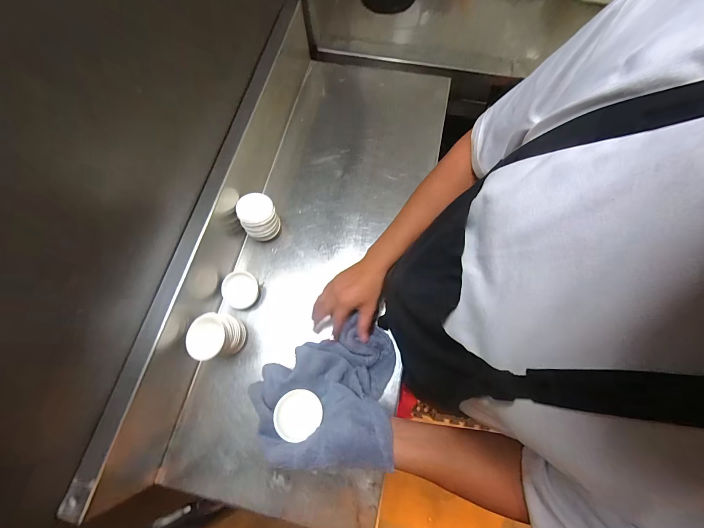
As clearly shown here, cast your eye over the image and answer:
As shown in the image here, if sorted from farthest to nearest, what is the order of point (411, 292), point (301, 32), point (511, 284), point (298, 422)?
point (301, 32), point (298, 422), point (411, 292), point (511, 284)

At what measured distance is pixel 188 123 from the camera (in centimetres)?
74.8

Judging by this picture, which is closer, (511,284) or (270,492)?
(511,284)

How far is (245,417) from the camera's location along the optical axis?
1.874 ft

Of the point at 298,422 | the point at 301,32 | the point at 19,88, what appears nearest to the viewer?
the point at 298,422

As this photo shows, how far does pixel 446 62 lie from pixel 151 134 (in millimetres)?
797

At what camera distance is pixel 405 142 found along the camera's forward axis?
0.78 metres

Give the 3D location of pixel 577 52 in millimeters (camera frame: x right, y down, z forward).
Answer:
(188, -176, 247)

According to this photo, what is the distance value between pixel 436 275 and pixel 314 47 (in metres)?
0.86

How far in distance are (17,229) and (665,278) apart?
94.6 cm

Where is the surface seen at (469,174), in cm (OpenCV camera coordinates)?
(17.1, -13.0, 43.0)

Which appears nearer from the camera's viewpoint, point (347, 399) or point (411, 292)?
point (411, 292)

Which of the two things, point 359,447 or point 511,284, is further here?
point 359,447

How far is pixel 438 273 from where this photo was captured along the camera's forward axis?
35.0 centimetres

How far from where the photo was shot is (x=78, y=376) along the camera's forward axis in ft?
2.10

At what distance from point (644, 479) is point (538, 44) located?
5.302ft

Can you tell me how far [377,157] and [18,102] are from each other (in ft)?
2.30

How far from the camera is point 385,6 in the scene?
109.3cm

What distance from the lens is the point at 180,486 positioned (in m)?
0.54

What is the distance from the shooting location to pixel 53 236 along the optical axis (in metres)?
0.63

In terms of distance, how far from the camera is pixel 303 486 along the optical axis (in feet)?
1.74

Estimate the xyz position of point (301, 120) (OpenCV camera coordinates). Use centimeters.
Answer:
(-14.1, -39.9, 82.5)

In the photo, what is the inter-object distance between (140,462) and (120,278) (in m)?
0.41
